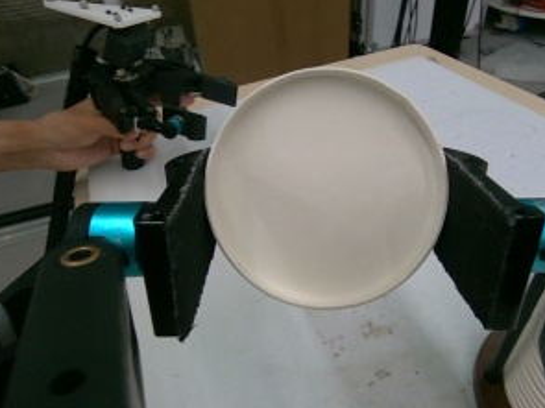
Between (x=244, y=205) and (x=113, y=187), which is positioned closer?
(x=244, y=205)

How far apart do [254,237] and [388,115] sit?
0.044 meters

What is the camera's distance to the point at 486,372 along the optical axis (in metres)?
0.222

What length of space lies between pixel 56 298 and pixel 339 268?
2.33 inches

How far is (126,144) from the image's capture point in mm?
416

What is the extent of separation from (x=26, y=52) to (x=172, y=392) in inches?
110.64

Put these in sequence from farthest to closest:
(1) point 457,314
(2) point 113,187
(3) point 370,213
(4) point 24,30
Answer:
(4) point 24,30, (2) point 113,187, (1) point 457,314, (3) point 370,213

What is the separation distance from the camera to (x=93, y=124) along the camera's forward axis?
377mm

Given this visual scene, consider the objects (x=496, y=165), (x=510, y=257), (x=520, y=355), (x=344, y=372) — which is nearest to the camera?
(x=510, y=257)

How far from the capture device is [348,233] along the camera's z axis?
96 mm

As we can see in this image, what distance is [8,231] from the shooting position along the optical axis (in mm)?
1506

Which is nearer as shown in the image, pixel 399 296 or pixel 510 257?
pixel 510 257

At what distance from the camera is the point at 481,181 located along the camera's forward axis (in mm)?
86

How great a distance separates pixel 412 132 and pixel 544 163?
371 millimetres

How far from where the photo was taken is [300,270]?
0.317ft

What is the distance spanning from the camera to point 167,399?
0.814 feet

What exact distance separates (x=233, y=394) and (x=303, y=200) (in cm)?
19.3

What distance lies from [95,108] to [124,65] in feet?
0.163

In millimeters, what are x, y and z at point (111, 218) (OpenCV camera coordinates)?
(-33, 3, 83)

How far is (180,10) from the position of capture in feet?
8.017

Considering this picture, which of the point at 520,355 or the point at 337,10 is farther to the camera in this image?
the point at 337,10

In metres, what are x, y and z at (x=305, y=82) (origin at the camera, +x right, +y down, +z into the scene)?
(0.008, -0.030, 0.098)

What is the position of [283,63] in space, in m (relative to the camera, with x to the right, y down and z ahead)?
(0.058, -0.701, 1.994)
